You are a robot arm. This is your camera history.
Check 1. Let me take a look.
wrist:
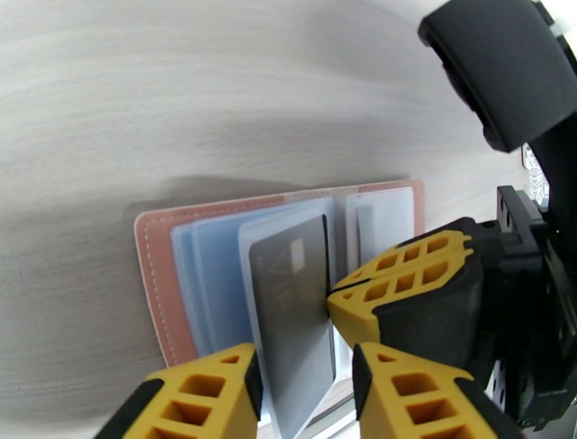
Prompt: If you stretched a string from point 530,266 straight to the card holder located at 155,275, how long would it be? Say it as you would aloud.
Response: One hundred nineteen millimetres.

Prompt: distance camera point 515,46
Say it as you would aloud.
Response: Fifty millimetres.

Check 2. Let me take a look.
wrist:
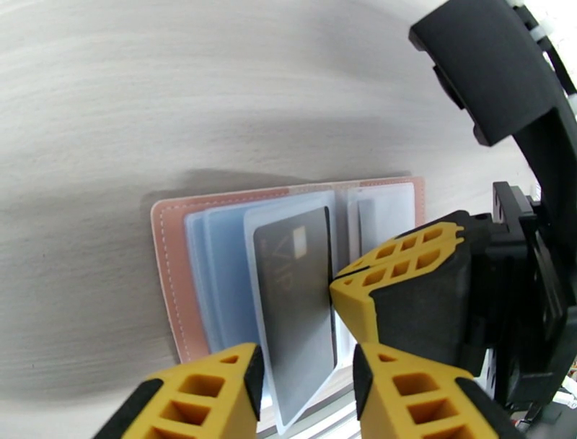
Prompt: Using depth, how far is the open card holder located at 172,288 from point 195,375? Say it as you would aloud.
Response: Forty-four millimetres.

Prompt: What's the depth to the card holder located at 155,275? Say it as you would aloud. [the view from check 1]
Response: Ninety millimetres.

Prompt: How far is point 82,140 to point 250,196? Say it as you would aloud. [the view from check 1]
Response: Sixty-seven millimetres.

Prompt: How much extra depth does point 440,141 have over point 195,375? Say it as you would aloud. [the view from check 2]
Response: One hundred forty-five millimetres.

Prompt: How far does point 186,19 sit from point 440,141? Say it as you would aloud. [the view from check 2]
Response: One hundred ninety-six millimetres.

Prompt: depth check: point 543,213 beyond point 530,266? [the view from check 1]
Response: Yes.

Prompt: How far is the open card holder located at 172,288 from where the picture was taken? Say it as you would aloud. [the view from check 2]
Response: One hundred five millimetres.

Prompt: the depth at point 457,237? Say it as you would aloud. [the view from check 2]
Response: One hundred five millimetres.

